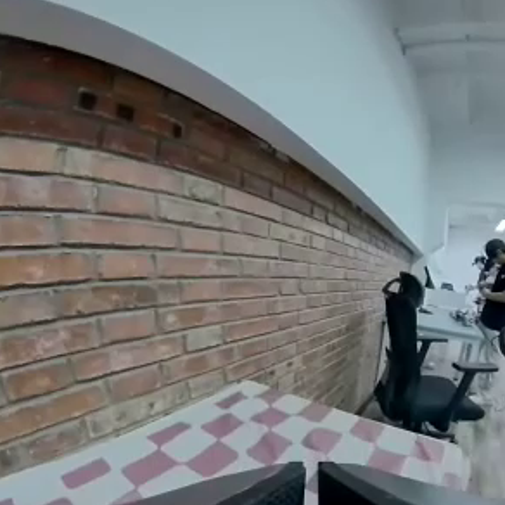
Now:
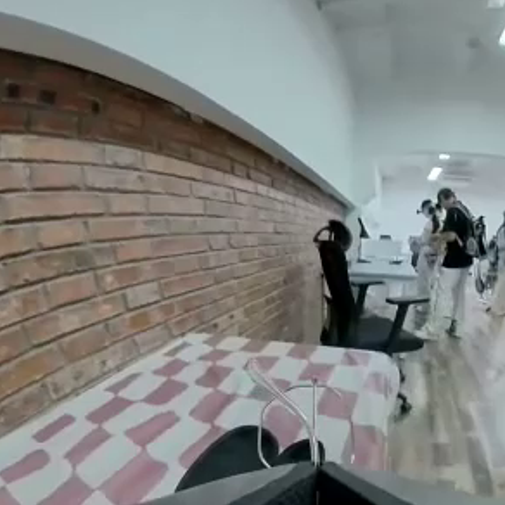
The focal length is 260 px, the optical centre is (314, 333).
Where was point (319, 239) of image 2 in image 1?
[388, 290]
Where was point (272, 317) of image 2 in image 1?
[329, 365]
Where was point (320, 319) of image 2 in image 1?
[377, 370]
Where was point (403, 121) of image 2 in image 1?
[477, 171]
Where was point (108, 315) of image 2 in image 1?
[163, 356]
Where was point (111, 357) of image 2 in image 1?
[160, 399]
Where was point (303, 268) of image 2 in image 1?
[366, 316]
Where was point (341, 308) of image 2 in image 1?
[402, 365]
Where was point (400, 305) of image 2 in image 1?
[466, 372]
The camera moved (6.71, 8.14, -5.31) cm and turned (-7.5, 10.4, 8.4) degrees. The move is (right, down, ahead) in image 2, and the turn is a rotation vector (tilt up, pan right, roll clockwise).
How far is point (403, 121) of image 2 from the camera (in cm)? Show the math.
Same point in image 1: (477, 171)
Lens distortion: too large to triangulate
Depth by eye ~ 245.4 cm
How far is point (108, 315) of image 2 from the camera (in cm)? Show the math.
Same point in image 1: (163, 356)
Lens distortion: too large to triangulate
Depth by eye ~ 50.7 cm
